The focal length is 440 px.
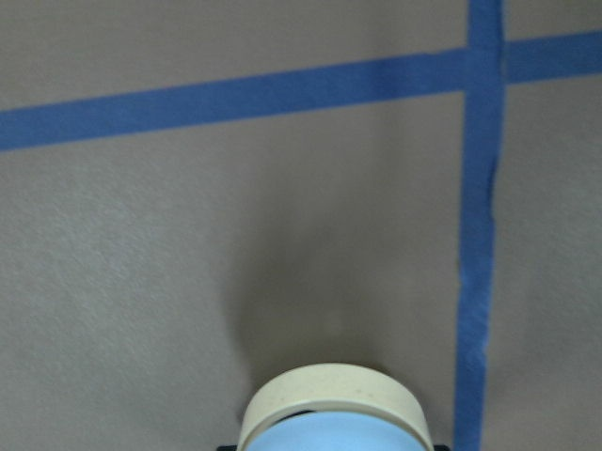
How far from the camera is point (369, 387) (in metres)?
0.123

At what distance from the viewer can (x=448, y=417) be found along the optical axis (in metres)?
0.166

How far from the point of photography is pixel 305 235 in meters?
0.135

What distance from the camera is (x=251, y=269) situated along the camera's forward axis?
14.0 cm

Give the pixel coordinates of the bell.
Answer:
(331, 417)

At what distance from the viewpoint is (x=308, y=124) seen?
12.1 cm

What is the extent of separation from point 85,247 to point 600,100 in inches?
6.12

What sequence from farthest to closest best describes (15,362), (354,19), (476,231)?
(15,362), (476,231), (354,19)

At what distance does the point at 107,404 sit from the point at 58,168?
0.092 metres

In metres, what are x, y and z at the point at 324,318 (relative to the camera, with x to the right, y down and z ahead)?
(0.008, 0.031, 0.148)

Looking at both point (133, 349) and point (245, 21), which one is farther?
point (133, 349)

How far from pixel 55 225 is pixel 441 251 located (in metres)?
0.119

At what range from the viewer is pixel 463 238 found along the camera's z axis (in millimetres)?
135

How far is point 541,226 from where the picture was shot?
5.26 inches

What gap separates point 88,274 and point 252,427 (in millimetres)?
70

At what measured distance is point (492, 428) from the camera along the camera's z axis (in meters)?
0.168

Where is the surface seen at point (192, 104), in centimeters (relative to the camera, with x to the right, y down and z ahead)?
(-3.0, -3.3, 11.9)

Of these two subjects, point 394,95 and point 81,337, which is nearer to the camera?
point 394,95
